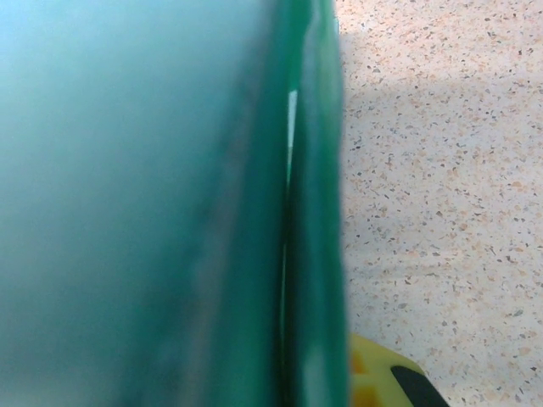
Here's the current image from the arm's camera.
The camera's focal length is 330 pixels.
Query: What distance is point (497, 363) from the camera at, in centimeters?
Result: 15.3
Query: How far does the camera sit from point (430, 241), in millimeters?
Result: 183
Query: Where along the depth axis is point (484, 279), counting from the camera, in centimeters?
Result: 16.9
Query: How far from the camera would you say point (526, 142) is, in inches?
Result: 7.7
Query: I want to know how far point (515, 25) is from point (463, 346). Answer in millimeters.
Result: 227
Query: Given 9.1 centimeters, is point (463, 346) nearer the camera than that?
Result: no
